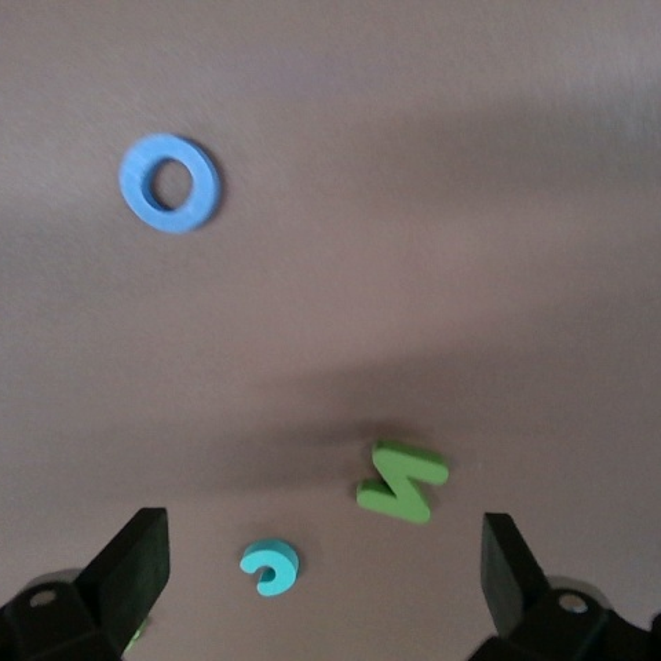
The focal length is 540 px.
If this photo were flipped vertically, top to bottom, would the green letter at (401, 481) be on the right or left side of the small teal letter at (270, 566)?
Right.

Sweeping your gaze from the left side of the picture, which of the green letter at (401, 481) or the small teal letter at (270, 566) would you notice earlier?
The small teal letter.

